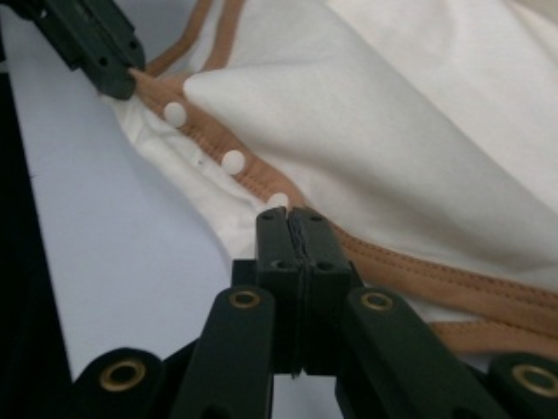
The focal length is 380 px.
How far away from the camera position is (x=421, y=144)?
0.099 metres

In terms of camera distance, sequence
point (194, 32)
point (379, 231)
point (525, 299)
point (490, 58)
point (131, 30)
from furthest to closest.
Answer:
point (194, 32) → point (490, 58) → point (131, 30) → point (379, 231) → point (525, 299)

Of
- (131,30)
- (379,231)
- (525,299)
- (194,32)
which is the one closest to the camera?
(525,299)

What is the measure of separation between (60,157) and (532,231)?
0.199 meters

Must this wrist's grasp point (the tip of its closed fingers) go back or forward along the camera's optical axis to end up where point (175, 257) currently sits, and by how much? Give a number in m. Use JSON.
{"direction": "forward", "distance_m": 0.036}

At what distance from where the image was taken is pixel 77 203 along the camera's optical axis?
0.171m

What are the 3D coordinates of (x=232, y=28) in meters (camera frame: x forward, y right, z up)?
(0.181, -0.022, 0.087)

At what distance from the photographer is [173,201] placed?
0.160m

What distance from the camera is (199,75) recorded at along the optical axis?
124 mm

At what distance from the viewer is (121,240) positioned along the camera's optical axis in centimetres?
15.7

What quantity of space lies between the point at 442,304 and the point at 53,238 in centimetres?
16.0

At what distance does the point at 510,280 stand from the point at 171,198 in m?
0.123

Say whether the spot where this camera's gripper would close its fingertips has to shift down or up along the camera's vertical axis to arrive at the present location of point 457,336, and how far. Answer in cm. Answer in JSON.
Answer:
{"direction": "down", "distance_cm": 2.4}

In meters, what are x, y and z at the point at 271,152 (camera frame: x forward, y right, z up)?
(0.122, -0.003, 0.018)

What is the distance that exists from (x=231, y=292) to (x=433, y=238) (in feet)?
0.201

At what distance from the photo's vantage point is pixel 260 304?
6.9cm

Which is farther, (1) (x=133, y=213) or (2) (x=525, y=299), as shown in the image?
(1) (x=133, y=213)

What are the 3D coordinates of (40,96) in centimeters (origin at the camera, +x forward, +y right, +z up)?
(21.0, -13.9, 6.6)

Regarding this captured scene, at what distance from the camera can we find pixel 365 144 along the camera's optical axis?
0.102m

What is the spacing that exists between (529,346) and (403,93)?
69 millimetres

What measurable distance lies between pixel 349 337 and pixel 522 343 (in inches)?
1.94

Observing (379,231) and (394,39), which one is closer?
(379,231)

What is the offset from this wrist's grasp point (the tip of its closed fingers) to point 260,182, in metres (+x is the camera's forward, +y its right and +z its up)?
(0.014, -0.007, 0.016)

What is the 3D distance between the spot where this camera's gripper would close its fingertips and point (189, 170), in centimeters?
4.7

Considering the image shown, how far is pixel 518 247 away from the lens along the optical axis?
0.329 ft

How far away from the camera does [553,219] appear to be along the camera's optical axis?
0.113 metres

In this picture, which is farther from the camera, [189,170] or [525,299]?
[189,170]
